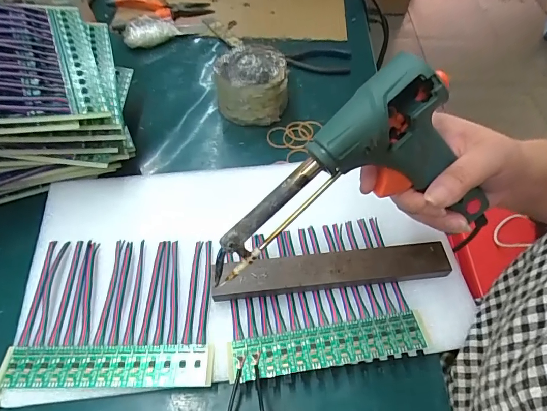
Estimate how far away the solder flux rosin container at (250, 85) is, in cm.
46.5
